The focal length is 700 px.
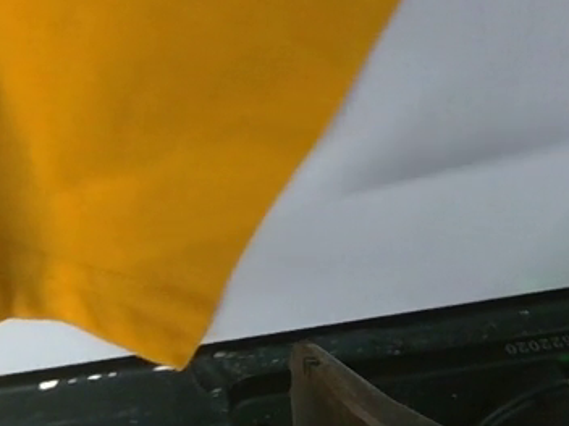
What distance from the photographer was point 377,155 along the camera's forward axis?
17.9cm

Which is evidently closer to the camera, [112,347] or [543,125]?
[543,125]

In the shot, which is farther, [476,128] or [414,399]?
[414,399]

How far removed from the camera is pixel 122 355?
0.685 feet

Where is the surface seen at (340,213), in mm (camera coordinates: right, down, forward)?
(13, 0, 188)

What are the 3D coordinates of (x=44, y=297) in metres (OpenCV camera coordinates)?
(-0.066, 0.023, 0.184)

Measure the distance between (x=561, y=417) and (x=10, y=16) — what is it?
0.568 feet

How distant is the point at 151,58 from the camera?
15.6cm

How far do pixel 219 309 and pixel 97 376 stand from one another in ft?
0.153

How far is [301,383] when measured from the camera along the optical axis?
135mm

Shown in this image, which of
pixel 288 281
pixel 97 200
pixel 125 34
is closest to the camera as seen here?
pixel 125 34

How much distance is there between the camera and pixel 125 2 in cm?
14.8

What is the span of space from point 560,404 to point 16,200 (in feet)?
0.511

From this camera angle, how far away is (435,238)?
195mm

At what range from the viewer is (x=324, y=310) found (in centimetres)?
20.6

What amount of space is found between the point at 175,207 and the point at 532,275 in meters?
0.101

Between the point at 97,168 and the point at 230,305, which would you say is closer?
the point at 97,168

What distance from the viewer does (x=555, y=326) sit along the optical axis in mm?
214

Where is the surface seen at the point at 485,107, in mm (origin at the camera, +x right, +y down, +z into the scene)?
(45, -24, 176)

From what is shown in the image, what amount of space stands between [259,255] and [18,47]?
8.3 cm

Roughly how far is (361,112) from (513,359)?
0.298 feet

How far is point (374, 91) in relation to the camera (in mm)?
170

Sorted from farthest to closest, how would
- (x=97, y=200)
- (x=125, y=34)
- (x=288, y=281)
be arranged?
(x=288, y=281)
(x=97, y=200)
(x=125, y=34)
